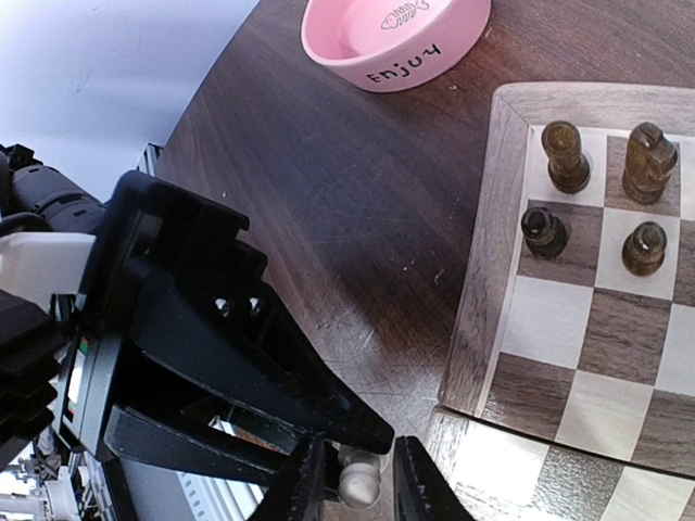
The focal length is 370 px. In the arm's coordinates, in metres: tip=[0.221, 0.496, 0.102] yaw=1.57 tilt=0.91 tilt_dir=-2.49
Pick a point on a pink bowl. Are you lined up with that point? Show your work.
Pink bowl: at (413, 71)
Spot straight below the gripper: (359, 454)
Offset right in the image ≈ -0.005 m (as if seen from straight overhead; perspective puts the point's pixel right of the landing spot)
Offset up in the image ≈ 0.178 m
Image right, in the arm's axes = (cos(yaw), sin(yaw)) = (cos(1.57), sin(1.57)) = (0.001, 1.000)
Image up, in the arm's axes = (-sin(yaw), cos(yaw)) = (-1.000, 0.001)
Move = offset right * image right + offset up * image up = -0.005 * (0.001, 1.000) + 0.178 * (-1.000, 0.001) = (-0.178, -0.005) m
Goal = tip + move = (0.221, 0.496) + (-0.178, -0.005) = (0.043, 0.491) m
Length of the move = sqrt((-0.178)^2 + (-0.005)^2) = 0.178 m
Lined up (within 0.02 m)? 0.178 >= 0.02, so no
